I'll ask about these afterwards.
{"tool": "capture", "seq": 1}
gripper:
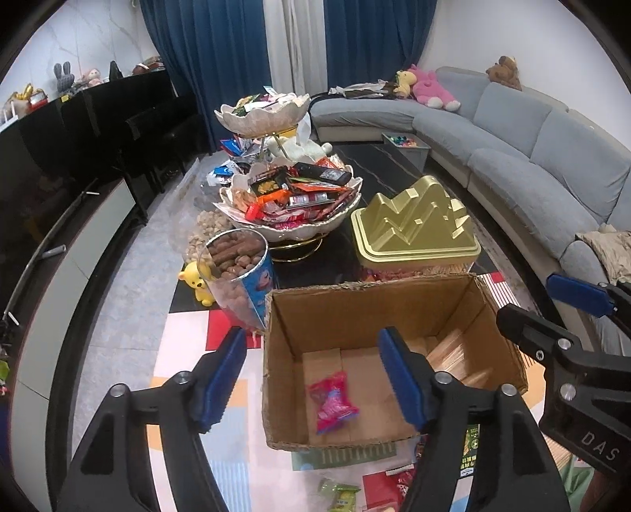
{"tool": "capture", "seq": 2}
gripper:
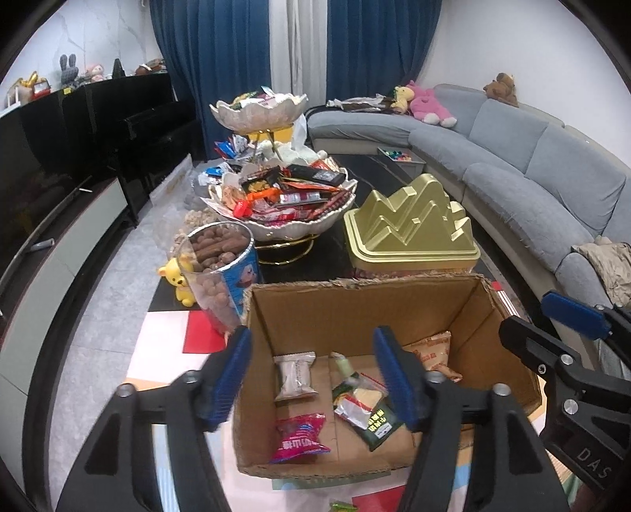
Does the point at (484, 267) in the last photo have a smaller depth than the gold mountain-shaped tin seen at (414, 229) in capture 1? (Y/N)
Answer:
N.
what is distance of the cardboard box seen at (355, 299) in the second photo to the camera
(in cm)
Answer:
22.4 centimeters.
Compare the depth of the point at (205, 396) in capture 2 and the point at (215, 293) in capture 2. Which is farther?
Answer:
The point at (215, 293) in capture 2.
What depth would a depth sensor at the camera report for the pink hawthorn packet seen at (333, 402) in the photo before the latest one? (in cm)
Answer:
26.7 centimeters.
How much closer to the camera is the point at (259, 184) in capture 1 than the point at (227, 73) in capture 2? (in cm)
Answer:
116.1 centimeters.
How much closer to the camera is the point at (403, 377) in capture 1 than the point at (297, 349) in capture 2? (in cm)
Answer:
19.5 centimeters.
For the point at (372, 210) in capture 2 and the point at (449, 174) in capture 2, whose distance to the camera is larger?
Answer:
The point at (449, 174) in capture 2.
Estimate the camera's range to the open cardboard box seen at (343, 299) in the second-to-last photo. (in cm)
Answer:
24.8 centimeters.
